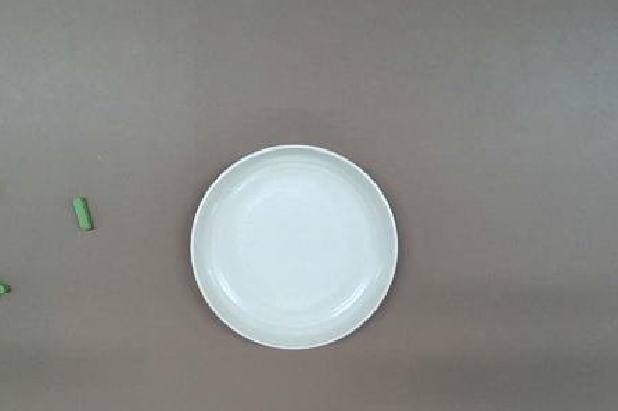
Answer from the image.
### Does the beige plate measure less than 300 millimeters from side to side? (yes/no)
yes

